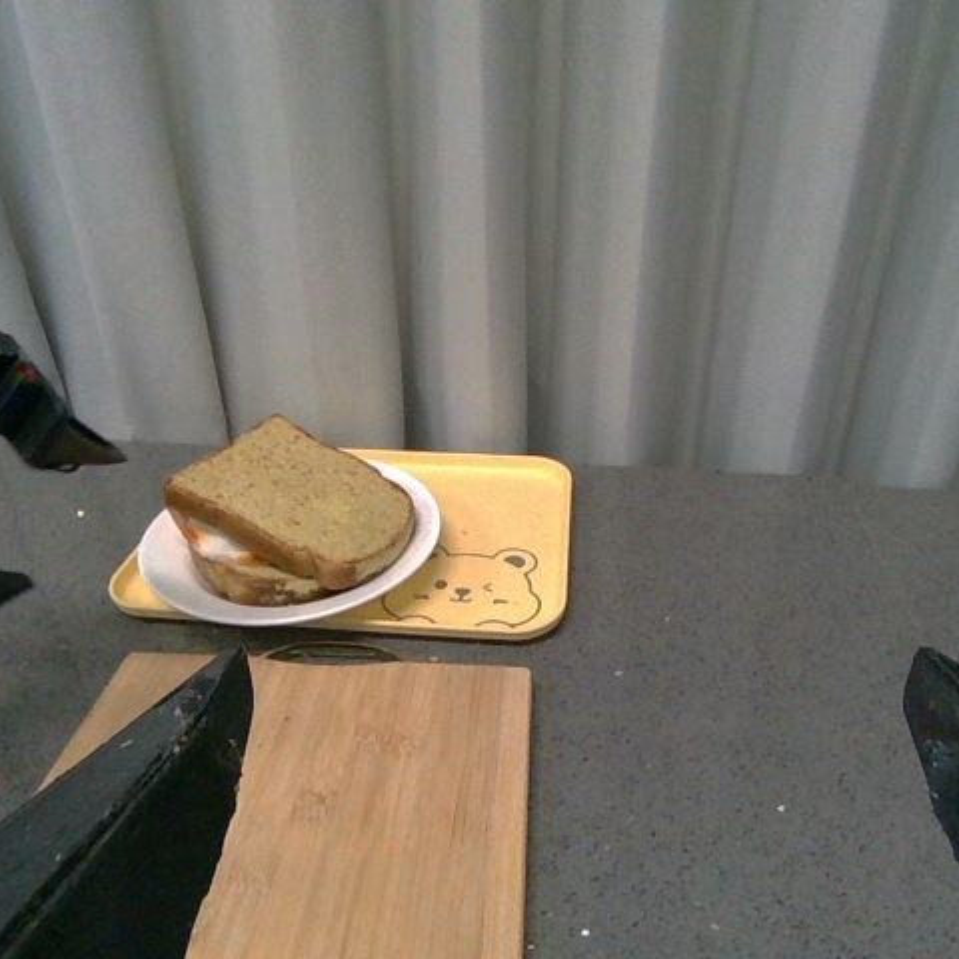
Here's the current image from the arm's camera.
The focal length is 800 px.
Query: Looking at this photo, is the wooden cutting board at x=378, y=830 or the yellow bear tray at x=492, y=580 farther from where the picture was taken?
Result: the yellow bear tray
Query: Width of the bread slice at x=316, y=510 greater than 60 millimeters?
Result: yep
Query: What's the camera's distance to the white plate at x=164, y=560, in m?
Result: 0.539 meters
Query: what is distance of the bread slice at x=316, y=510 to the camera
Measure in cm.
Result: 52.2 centimeters
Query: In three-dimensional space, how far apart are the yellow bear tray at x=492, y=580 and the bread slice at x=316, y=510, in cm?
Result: 13.1 centimeters
